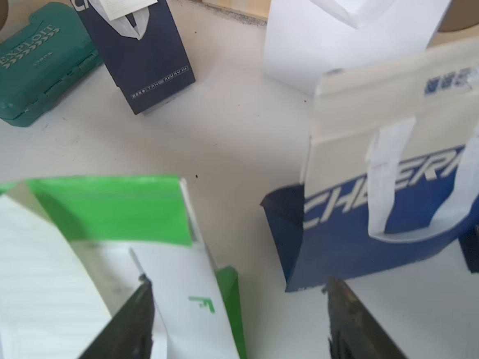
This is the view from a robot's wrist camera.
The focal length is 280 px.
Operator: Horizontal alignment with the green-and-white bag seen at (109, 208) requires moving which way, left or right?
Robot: left
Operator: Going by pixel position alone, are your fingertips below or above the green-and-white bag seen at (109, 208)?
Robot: below
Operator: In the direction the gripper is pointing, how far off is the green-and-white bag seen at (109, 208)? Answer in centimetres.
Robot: 3.9 centimetres
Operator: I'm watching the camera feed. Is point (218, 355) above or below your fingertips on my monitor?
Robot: below
